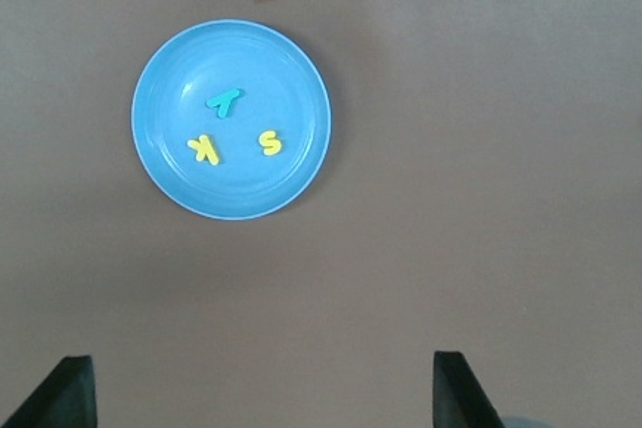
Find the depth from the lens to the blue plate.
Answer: 585mm.
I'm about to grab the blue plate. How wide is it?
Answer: 200mm.
